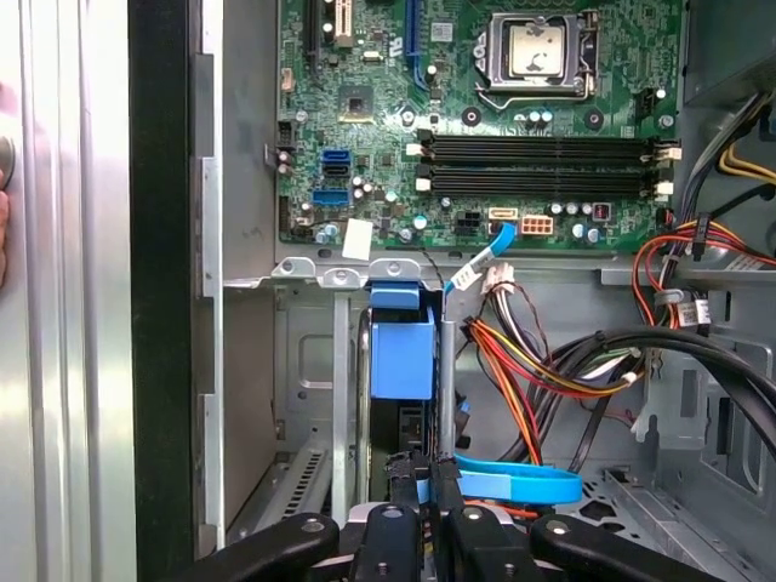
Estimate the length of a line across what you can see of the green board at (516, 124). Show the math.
Physical span ~ 23.6 cm
Edge pixels: (295, 124), (672, 124)
Span in the image = 672 - 295 = 377 px
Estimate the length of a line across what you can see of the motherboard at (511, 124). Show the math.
Physical span ~ 24.7 cm
Edge pixels: (278, 123), (674, 126)
Span in the image = sqrt((674 - 278)**2 + (126 - 123)**2) = 396 px
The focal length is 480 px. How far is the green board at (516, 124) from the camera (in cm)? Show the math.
Distance = focal length * physical span / span in the image = 480 * 23.6 / 377 = 30.0 cm
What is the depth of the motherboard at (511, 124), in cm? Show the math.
Distance = focal length * physical span / span in the image = 480 * 24.7 / 396 = 29.9 cm
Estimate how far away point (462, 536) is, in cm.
10.3
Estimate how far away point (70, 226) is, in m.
0.33
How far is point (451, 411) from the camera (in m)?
0.18
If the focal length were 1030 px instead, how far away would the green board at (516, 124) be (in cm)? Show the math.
Distance = focal length * physical span / span in the image = 1030 * 23.6 / 377 = 64.5 cm
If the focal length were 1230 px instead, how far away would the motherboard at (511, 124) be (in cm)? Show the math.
Distance = focal length * physical span / span in the image = 1230 * 24.7 / 396 = 76.7 cm
